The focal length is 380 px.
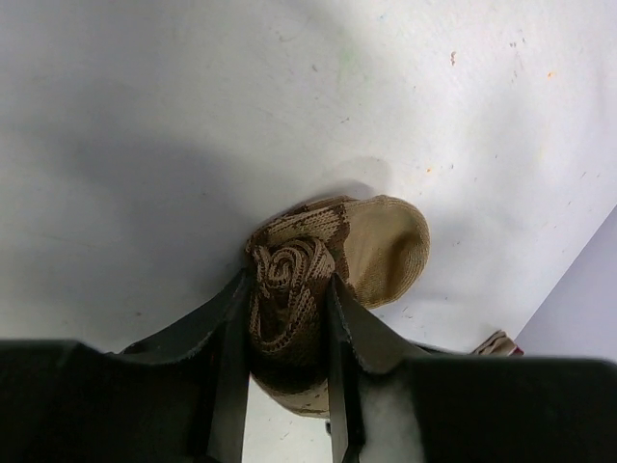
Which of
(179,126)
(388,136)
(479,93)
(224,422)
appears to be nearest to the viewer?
(224,422)

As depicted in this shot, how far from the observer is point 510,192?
0.288 m

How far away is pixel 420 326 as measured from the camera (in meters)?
0.319

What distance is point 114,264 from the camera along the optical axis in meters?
0.118

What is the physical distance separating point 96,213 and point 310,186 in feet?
0.256

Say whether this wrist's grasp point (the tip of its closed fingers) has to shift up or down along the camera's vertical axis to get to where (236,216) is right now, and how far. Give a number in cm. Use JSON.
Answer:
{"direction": "up", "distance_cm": 2.4}

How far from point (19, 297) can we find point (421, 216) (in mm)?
145

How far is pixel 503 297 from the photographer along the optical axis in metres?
0.449

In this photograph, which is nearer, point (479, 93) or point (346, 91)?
point (346, 91)

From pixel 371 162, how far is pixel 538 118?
158 mm

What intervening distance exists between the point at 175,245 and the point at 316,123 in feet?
0.217

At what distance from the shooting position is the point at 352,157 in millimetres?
159

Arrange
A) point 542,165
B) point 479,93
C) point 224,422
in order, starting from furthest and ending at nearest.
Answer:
point 542,165 > point 479,93 > point 224,422

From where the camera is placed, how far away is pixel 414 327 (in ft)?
1.019

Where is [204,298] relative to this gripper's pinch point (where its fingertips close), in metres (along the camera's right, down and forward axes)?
(-0.035, 0.008, 0.000)

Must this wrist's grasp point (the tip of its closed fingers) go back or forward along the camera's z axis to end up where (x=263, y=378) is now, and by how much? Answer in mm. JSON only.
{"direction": "back", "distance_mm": 20}

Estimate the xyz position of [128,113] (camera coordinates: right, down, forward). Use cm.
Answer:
(-4.7, -3.2, 9.8)

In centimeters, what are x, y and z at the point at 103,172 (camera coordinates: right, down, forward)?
(-5.5, -1.7, 10.2)

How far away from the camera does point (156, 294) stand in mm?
134

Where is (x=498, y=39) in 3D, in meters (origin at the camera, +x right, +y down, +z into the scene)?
(0.092, -0.093, 0.179)

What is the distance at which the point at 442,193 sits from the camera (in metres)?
0.223

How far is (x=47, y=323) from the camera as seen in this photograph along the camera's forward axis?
11.5 centimetres

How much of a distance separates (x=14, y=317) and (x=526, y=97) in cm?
27.0

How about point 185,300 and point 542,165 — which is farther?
point 542,165

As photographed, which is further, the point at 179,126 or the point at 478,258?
the point at 478,258

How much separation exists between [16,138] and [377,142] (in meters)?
0.126

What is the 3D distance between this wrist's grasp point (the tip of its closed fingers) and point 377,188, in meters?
0.064
